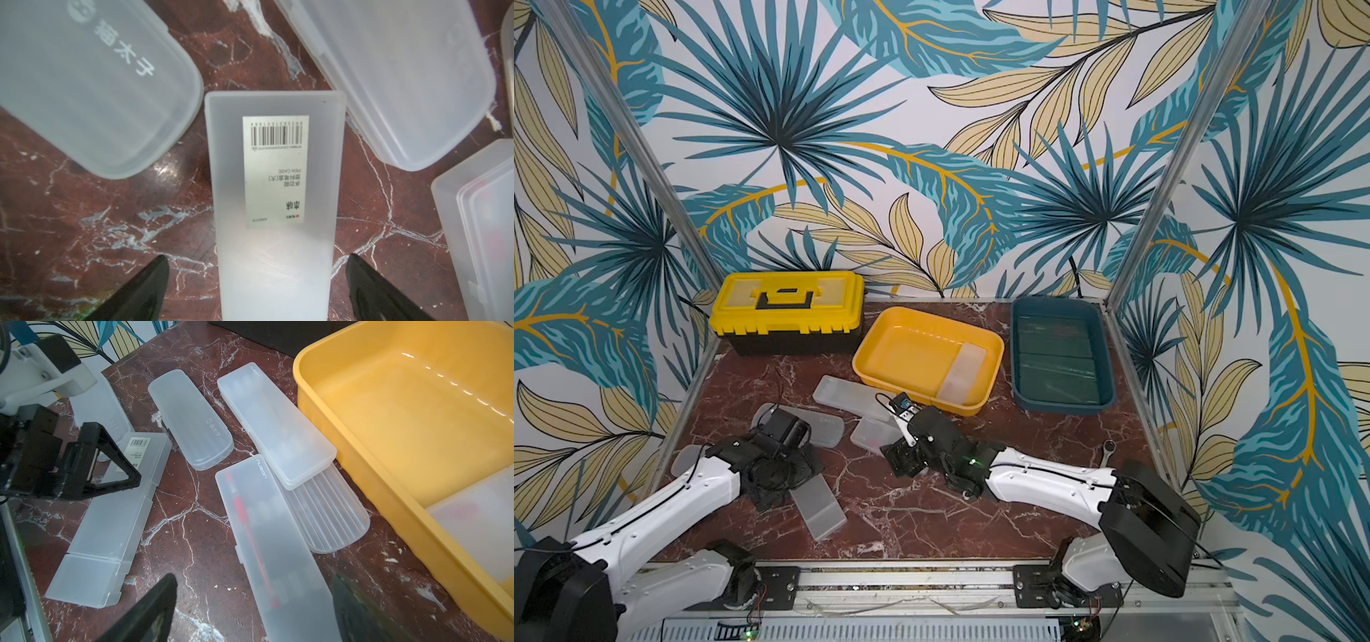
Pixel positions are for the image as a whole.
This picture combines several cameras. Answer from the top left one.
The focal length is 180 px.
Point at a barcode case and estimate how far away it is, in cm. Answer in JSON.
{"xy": [273, 277], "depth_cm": 11.1}
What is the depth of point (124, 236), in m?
0.12
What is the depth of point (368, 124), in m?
0.11
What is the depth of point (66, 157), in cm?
10.3
